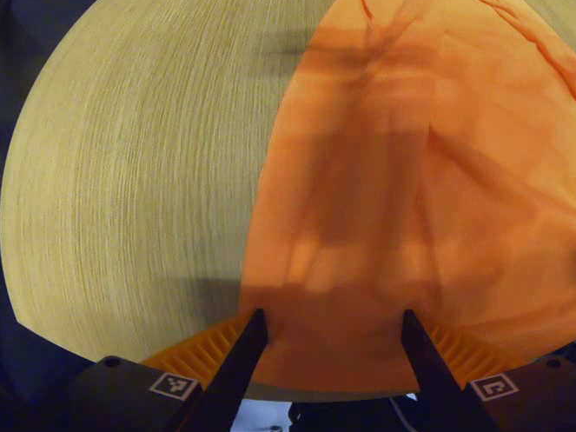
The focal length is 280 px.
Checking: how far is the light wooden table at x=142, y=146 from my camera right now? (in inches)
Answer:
7.0 in
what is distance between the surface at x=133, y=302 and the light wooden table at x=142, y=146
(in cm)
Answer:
12.6 cm
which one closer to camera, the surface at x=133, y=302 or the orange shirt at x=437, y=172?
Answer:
the orange shirt at x=437, y=172
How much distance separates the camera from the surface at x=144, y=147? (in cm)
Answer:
17.8 cm
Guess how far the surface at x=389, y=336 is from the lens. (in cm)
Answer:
14.2 cm
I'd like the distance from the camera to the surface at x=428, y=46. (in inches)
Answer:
5.8 in
